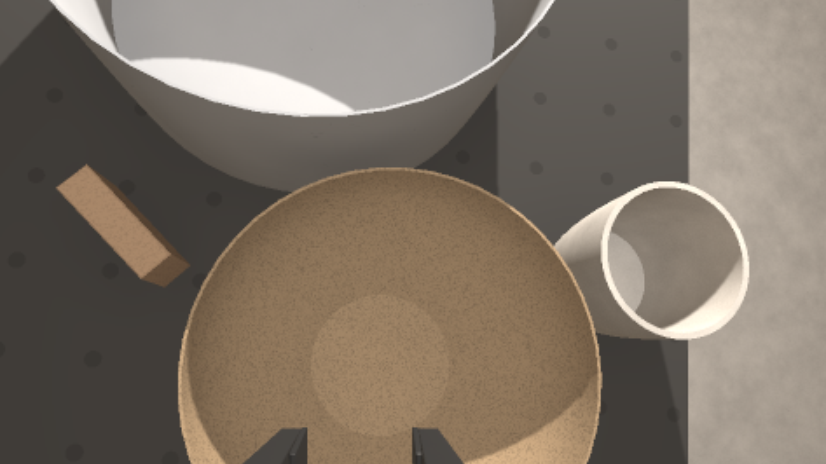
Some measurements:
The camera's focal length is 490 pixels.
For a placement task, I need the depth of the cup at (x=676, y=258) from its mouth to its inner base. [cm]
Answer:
6.5
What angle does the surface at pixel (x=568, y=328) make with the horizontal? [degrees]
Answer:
73
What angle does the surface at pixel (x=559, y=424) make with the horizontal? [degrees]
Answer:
69
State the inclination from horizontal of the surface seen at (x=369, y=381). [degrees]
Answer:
0
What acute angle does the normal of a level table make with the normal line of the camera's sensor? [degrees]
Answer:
17
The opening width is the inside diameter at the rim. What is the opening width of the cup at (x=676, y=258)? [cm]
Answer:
6.8
